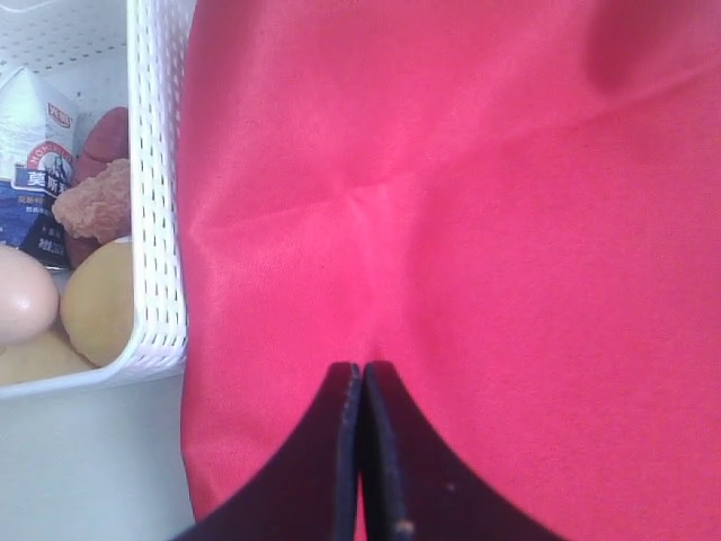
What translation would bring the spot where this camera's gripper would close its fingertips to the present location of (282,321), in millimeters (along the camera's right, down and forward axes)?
(-35, -2, 119)

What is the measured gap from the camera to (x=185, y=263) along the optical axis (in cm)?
23.0

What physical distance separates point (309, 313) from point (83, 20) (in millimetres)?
210

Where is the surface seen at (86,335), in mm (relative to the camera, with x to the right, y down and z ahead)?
(-118, 37, 242)

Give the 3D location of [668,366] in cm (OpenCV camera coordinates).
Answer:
(12.5, 4.8, 22.7)

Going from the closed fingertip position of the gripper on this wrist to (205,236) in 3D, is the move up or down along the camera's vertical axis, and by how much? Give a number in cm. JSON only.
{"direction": "up", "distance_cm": 3.9}

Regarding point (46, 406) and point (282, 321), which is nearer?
point (282, 321)

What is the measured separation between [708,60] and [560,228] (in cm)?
10.3

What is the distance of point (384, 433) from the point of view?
87 millimetres

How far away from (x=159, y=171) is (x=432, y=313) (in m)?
0.132

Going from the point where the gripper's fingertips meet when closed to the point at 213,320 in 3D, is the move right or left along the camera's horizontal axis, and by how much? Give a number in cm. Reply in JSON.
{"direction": "left", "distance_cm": 6.2}

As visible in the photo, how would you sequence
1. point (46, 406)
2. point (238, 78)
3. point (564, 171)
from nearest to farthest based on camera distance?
point (238, 78) < point (564, 171) < point (46, 406)

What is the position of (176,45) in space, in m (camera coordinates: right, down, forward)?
(-0.083, -0.092, 0.254)

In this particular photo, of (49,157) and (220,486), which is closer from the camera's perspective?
(220,486)

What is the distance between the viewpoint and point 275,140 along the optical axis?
0.761 feet

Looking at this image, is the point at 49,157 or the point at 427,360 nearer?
the point at 427,360

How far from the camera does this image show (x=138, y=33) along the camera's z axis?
0.723 ft

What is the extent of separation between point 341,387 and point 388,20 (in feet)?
0.585

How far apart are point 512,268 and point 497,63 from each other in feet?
0.317

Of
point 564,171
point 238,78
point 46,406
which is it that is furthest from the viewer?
point 46,406

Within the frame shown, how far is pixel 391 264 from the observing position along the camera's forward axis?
26.4 centimetres

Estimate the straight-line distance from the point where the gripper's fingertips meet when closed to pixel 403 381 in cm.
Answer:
13.2

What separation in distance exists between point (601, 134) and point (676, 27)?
6.0 cm

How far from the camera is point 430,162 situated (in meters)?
0.271

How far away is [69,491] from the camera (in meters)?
0.279

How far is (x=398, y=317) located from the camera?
0.256 meters

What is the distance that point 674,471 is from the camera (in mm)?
217
